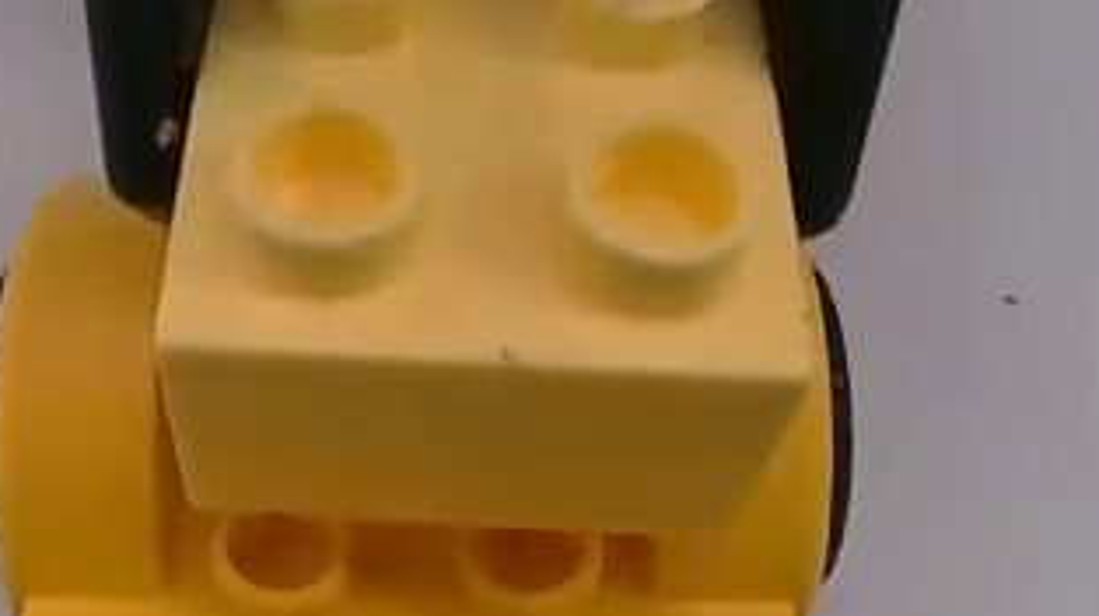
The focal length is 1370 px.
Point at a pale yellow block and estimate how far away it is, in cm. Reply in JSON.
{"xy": [491, 397], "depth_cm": 6.9}
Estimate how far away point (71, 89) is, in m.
0.15
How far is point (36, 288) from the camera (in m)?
0.09
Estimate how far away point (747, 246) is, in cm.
7.0
